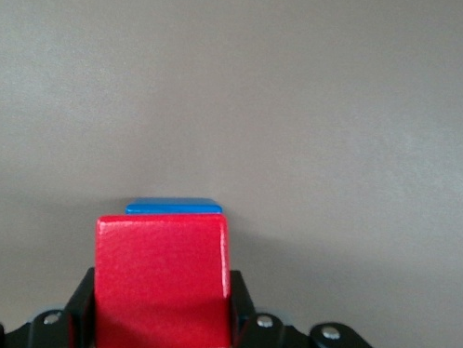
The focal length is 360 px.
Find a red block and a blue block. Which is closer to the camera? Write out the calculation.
Red block: at (162, 264), depth ≈ 14.2 cm
Blue block: at (145, 206), depth ≈ 19.6 cm
Comparison: 14.2 < 19.6
Closer: red block
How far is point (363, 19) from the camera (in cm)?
23.7
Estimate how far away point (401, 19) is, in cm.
23.9
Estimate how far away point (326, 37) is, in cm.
23.6
